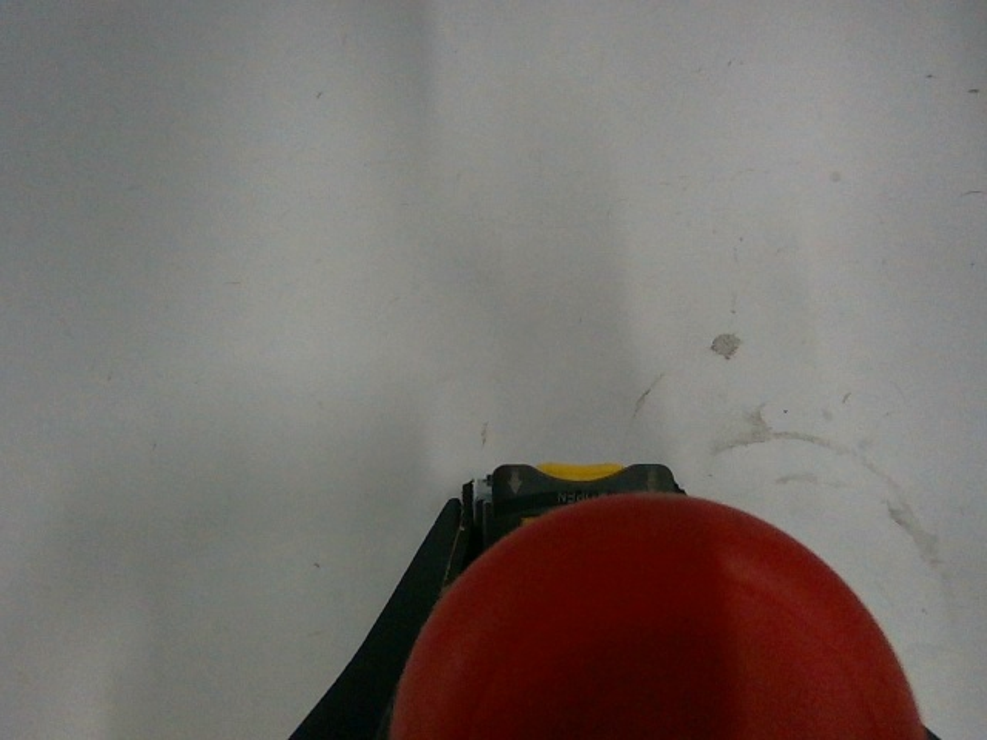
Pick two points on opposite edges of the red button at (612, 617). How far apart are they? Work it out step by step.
Actual size ≈ 4.2 cm
Edges: (431, 617), (872, 617)
Size in pixels = 872 − 431 = 441 px
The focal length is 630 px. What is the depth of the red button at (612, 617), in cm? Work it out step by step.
Depth = focal length × actual size ÷ size in pixels = 630 × 4.2 ÷ 441 = 6.0 cm
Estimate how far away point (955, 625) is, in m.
0.110
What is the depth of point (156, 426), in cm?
11.5
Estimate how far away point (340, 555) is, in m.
0.111
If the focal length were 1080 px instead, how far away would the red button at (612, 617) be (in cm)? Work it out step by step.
Depth = focal length × actual size ÷ size in pixels = 1080 × 4.2 ÷ 441 = 10.3 cm
